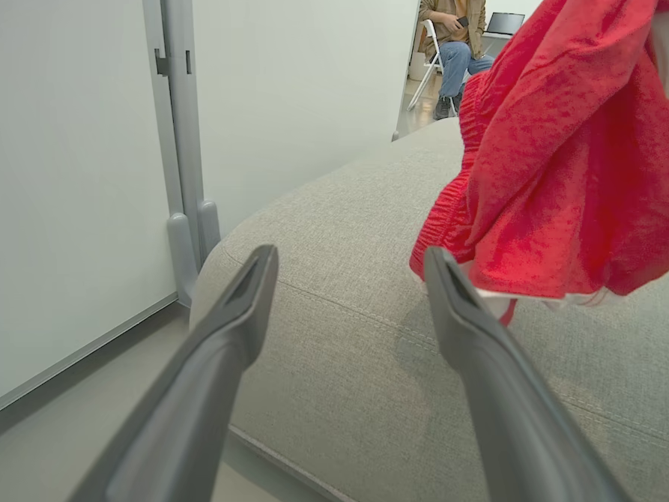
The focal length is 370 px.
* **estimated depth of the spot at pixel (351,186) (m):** 0.501
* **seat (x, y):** (384,354)
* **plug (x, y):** Not visible.
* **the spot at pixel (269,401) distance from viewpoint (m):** 0.384
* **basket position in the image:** Not visible.
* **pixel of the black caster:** Not found.
